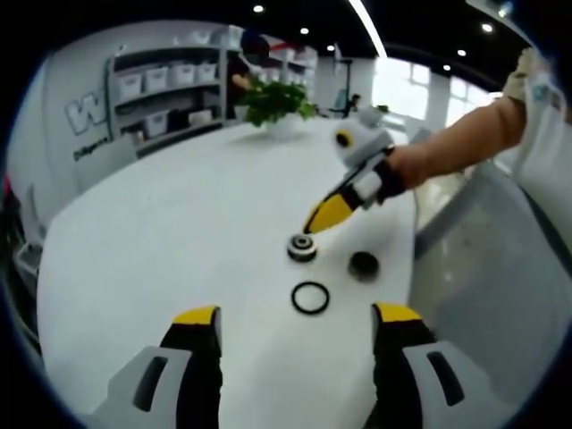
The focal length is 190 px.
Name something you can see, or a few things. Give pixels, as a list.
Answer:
- ring (311, 298)

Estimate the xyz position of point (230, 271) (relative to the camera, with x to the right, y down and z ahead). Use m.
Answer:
(-0.085, 0.071, 0.243)

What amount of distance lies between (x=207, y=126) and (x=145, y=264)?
2.79 metres

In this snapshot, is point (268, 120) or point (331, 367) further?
point (268, 120)

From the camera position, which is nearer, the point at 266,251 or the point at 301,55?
the point at 266,251

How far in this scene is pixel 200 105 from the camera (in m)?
2.25

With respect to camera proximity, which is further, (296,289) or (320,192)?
(320,192)

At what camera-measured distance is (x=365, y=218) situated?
343mm

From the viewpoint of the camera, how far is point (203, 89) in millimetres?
2129

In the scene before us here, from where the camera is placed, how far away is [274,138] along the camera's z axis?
0.84 meters

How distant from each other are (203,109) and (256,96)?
91.95 inches

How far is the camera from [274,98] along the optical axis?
0.68 meters

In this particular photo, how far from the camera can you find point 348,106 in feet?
5.92

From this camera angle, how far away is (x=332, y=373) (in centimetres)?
14.0

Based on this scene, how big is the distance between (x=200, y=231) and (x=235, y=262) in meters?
0.10

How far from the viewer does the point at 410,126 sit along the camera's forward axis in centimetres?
377.1

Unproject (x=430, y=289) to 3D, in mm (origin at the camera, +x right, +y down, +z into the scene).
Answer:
(208, 106, 218)

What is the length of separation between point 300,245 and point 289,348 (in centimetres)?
13.6
